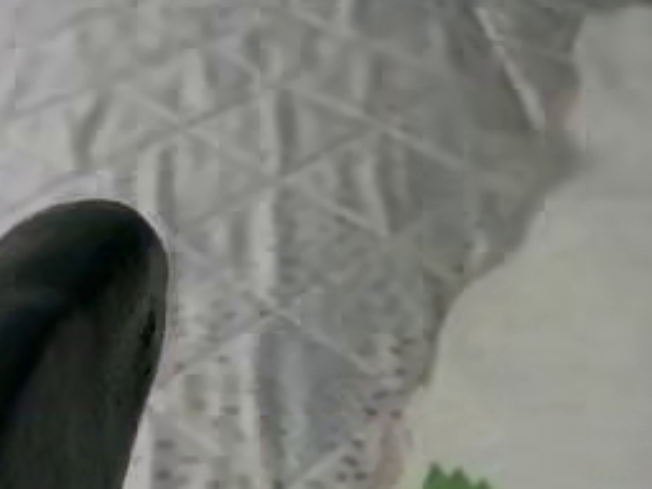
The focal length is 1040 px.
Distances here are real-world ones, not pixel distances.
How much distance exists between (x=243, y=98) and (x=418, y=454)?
0.461 meters

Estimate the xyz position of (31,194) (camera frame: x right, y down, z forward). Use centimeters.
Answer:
(-19.8, -3.4, 72.8)

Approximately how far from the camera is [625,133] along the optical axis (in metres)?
0.542

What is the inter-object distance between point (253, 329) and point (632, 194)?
0.244 m

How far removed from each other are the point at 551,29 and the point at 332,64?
203mm

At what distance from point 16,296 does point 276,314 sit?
1.814 feet

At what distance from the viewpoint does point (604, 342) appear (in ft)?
1.355

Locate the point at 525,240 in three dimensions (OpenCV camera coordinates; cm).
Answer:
(9.7, -0.2, 49.6)

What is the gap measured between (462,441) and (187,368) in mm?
236

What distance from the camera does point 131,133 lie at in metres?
0.782

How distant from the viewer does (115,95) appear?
82.4 cm

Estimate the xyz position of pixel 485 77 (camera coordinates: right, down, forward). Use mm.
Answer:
(131, -137, 843)

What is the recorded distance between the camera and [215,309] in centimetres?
63.7

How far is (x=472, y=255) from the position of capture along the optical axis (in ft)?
2.207

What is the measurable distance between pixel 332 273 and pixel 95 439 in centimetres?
57.2

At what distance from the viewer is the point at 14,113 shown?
0.806 m

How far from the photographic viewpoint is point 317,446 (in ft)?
1.823

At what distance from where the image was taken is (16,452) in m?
0.071
